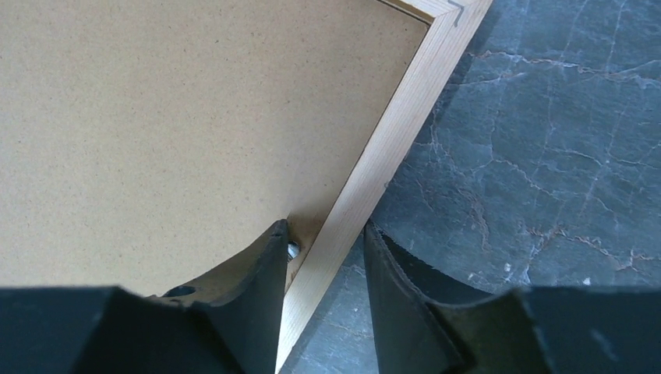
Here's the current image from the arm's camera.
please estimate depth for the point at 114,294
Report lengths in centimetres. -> Maybe 3.4 cm.
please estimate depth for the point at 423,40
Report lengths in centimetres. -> Maybe 13.0 cm.
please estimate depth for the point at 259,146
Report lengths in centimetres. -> Maybe 15.1 cm.
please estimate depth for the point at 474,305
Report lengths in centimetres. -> Maybe 4.2 cm.
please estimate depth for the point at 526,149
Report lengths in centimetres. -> Maybe 13.8 cm.
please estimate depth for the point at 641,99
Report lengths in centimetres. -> Maybe 12.7 cm.
